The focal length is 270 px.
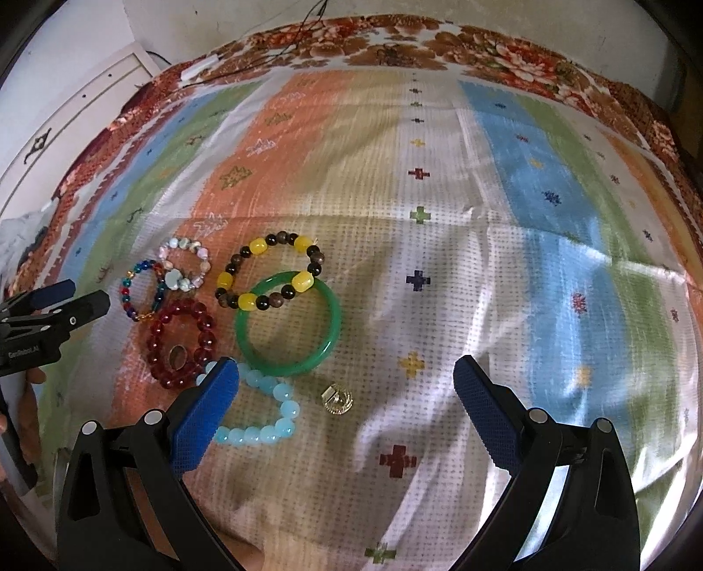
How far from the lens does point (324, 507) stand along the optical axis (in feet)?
0.376

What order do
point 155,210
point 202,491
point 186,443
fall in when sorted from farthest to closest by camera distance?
point 155,210
point 202,491
point 186,443

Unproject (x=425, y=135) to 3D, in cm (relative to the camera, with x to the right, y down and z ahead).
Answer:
(8.6, -17.4, 26.5)

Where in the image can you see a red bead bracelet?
[161, 356]

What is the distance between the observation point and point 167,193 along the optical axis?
268mm

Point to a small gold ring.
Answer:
(335, 399)

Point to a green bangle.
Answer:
(327, 346)

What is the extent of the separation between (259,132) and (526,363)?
15.23 inches

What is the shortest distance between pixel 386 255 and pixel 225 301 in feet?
0.393

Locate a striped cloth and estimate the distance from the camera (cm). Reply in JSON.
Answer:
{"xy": [439, 272], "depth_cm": 18.0}

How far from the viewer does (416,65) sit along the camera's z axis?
0.413m

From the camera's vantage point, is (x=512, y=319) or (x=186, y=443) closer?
(x=186, y=443)

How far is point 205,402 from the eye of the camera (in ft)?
0.254

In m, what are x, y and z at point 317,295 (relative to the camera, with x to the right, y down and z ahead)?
(-0.023, 0.005, 0.184)

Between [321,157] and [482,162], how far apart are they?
0.168 metres

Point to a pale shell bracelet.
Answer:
(177, 276)

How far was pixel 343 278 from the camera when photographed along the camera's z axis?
187 mm

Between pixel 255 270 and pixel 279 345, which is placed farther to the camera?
pixel 255 270

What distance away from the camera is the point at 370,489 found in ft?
0.387

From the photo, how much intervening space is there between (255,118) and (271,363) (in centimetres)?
35.7

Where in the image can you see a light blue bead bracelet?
(281, 424)

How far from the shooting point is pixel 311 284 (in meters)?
0.176

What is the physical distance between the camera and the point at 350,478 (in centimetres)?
12.3
